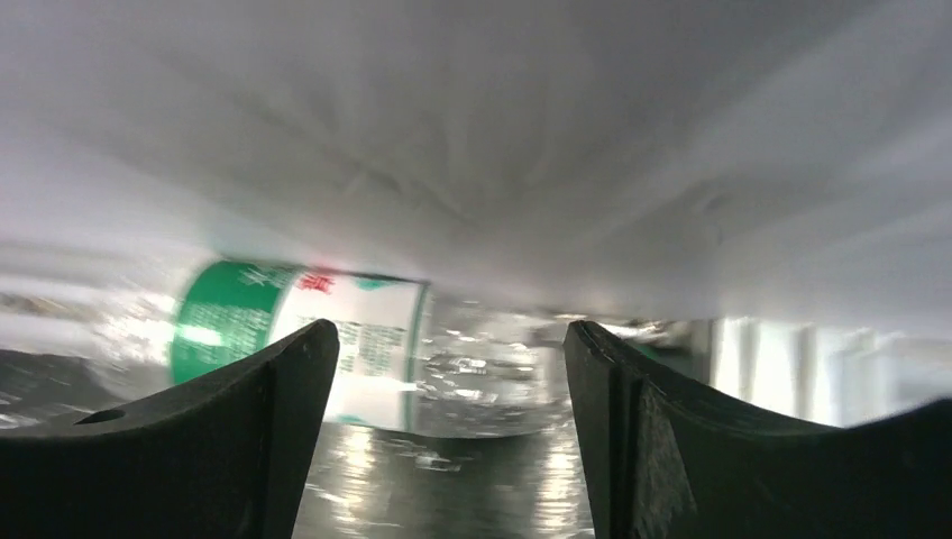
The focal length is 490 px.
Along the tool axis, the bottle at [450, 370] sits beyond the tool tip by 17mm.
